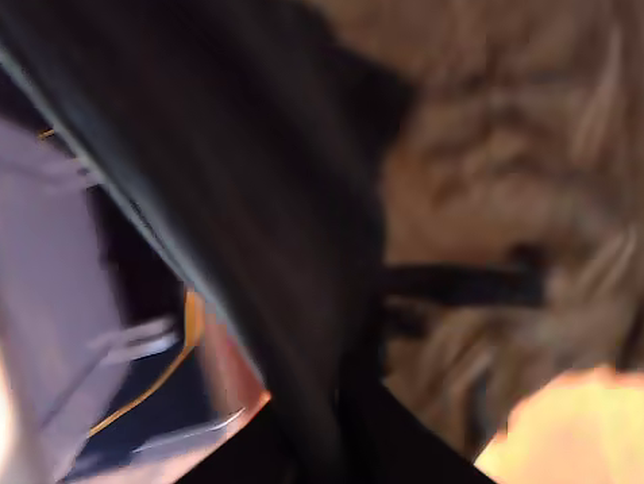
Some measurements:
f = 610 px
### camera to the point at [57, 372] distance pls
I'd say 61.0 centimetres.

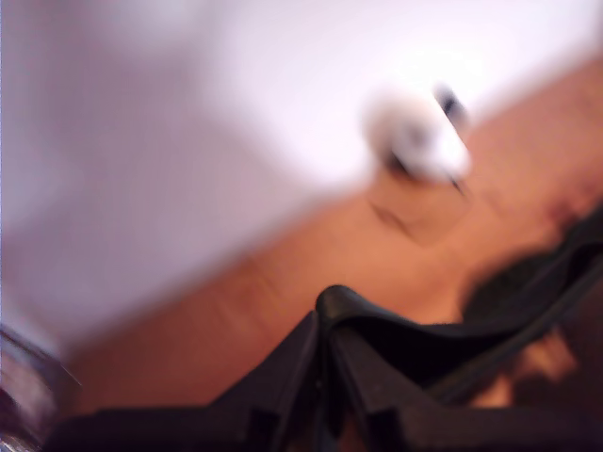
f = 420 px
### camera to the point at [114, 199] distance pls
I'd say 48.2 centimetres.

